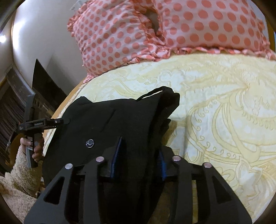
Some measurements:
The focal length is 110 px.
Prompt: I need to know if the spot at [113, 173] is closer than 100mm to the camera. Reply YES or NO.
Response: YES

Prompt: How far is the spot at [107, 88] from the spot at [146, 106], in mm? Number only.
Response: 236

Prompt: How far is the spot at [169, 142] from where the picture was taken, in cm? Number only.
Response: 12

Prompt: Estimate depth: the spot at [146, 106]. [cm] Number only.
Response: 12

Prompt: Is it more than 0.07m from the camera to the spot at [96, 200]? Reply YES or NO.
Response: NO

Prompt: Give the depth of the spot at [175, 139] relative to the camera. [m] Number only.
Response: 0.12

